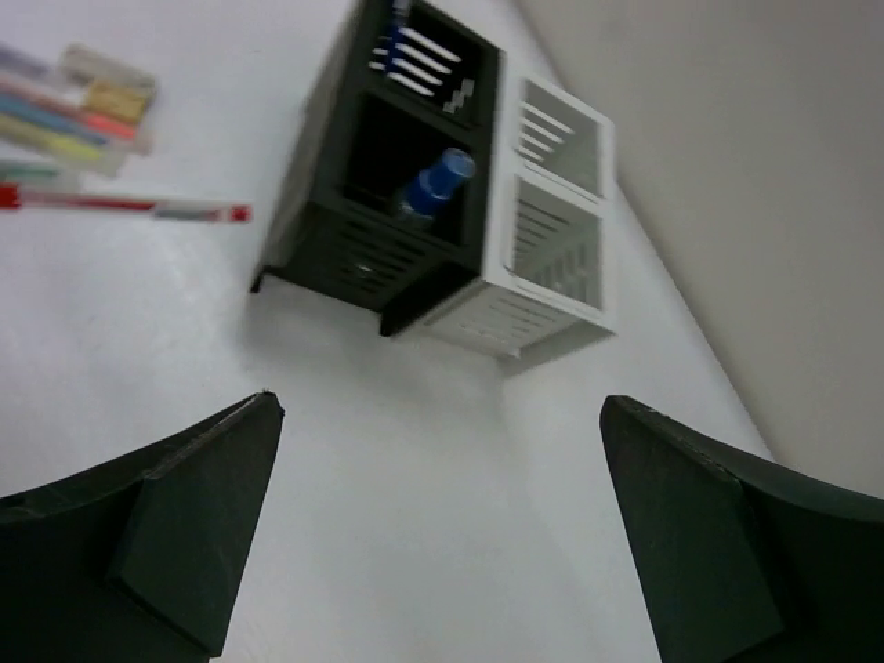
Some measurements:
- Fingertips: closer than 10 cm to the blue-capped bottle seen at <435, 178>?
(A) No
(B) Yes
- A
